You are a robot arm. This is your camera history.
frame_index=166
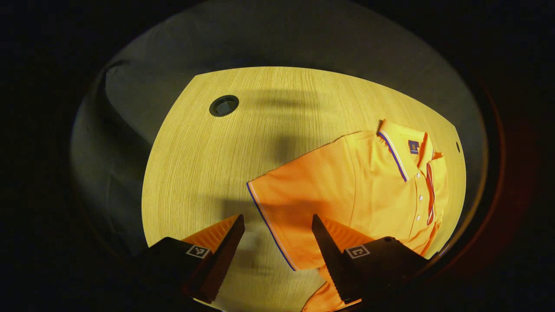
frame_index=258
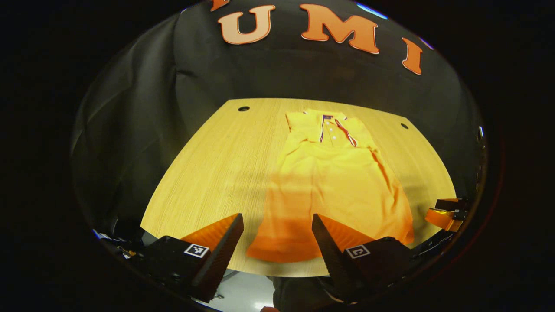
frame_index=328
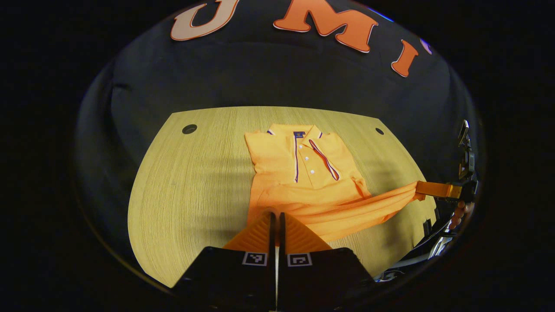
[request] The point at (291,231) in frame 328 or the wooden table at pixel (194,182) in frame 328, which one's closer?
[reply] point at (291,231) in frame 328
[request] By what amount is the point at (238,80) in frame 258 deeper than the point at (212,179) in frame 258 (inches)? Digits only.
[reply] 11.7
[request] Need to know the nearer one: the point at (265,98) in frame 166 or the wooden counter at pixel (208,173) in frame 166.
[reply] wooden counter at pixel (208,173) in frame 166
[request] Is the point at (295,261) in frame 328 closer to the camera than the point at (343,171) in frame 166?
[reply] yes
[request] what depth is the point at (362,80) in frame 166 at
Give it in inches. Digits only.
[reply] 9.2
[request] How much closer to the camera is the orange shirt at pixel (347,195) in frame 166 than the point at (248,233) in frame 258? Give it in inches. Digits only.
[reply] 1.9
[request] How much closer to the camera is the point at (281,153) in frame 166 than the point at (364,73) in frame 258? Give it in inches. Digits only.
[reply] 10.2
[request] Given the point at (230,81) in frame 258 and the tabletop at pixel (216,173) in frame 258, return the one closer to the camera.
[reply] tabletop at pixel (216,173) in frame 258
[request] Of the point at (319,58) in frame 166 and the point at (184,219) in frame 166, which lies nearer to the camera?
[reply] point at (184,219) in frame 166
